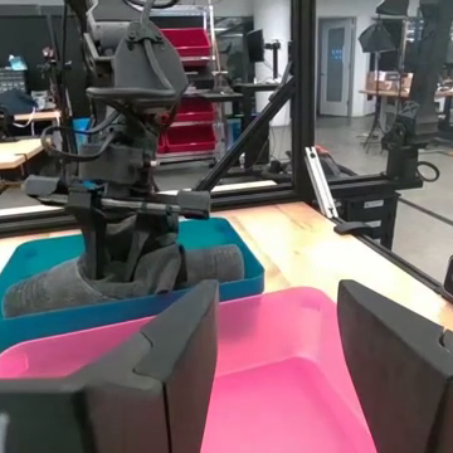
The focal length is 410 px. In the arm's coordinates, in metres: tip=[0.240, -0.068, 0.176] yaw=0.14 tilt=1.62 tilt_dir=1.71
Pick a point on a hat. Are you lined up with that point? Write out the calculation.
Hat: pixel (203, 263)
Spot straight below the gripper: below the image
Gap right in the image ~ -0.058 m
Gap up in the image ~ 0.313 m
Image right, in the arm's axes = (cos(yaw), sin(yaw)) = (cos(0.14), sin(0.14)) = (0.990, 0.140)
Image up, in the arm's axes = (-sin(yaw), cos(yaw)) = (-0.140, 0.990)
Move = gap right * image right + gap up * image up = -0.058 * (0.990, 0.140) + 0.313 * (-0.140, 0.990) = (-0.101, 0.302) m
New position = tip + move = (0.240, -0.068) + (-0.101, 0.302) = (0.139, 0.234) m
Length of the move = sqrt((-0.101)**2 + 0.302**2) = 0.318 m
Lined up (within 0.02 m)? 0.318 >= 0.02, so no
